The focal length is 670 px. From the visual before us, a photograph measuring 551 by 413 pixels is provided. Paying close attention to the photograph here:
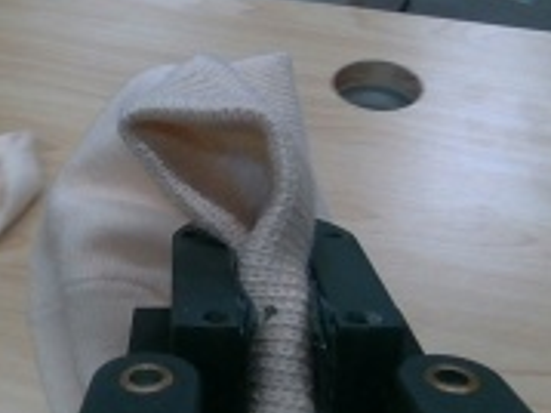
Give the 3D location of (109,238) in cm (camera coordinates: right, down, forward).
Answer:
(-2.7, 0.5, 10.5)

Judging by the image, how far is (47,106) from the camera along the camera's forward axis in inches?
14.27

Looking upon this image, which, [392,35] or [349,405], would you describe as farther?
[392,35]

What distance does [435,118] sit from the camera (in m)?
0.365

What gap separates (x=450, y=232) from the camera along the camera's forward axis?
30.4cm

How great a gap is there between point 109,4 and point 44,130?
139mm

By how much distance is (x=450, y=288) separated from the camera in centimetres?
28.1

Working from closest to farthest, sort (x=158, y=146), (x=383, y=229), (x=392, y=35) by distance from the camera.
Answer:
(x=158, y=146)
(x=383, y=229)
(x=392, y=35)

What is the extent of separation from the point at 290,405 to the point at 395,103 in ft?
1.025

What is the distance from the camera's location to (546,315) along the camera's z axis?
273 millimetres

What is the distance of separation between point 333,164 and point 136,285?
0.775ft

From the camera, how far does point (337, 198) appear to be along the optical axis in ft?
1.040

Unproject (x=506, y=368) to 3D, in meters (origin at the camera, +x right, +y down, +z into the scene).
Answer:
(0.084, 0.060, 0.255)

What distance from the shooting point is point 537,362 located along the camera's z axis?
25.8 centimetres

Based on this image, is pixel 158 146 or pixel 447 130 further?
pixel 447 130

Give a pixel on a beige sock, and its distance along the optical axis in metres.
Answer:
(232,192), 0.104 metres

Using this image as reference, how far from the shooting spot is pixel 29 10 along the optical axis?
43.9 cm
